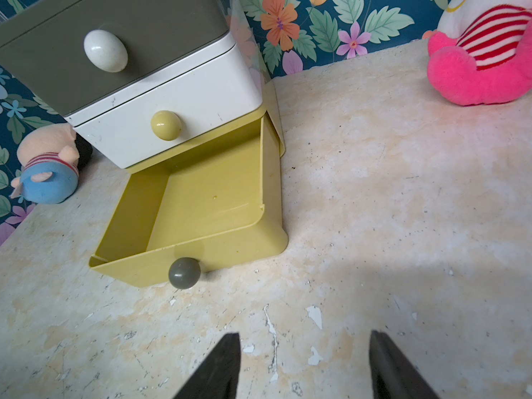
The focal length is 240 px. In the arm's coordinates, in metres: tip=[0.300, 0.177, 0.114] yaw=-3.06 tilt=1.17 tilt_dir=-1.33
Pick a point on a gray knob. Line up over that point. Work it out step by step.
Gray knob: pixel (185, 270)
Going straight down, the gripper lands at: (348, 377)
Gap right in the image: about -0.139 m
Gap up in the image: about 0.080 m
Image right, in the arm's axes = (cos(yaw), sin(yaw)) = (cos(-3.06), sin(-3.06)) = (-0.997, -0.082)
Image up, in the arm's axes = (-sin(yaw), cos(yaw)) = (0.082, -0.997)
Move = gap right * image right + gap up * image up = -0.139 * (-0.997, -0.082) + 0.080 * (0.082, -0.997) = (0.145, -0.068) m
Goal = tip + move = (0.300, 0.177) + (0.145, -0.068) = (0.445, 0.109) m
Distance to move = sqrt(0.145^2 + (-0.068)^2) = 0.160 m
Lined up to begin with (within 0.02 m)? 0.160 >= 0.02, so no
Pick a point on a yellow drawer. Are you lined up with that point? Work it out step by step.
Yellow drawer: pixel (199, 207)
Going straight down, the gripper lands at: (348, 377)
Gap right in the image: about -0.179 m
Gap up in the image: about 0.185 m
Image right, in the arm's axes = (cos(yaw), sin(yaw)) = (cos(-3.06), sin(-3.06)) = (-0.997, -0.082)
Image up, in the arm's axes = (-sin(yaw), cos(yaw)) = (0.082, -0.997)
Move = gap right * image right + gap up * image up = -0.179 * (-0.997, -0.082) + 0.185 * (0.082, -0.997) = (0.194, -0.170) m
Goal = tip + move = (0.300, 0.177) + (0.194, -0.170) = (0.494, 0.007) m
Distance to move = sqrt(0.194^2 + (-0.170)^2) = 0.258 m
Lined up (within 0.02 m)? 0.258 >= 0.02, so no
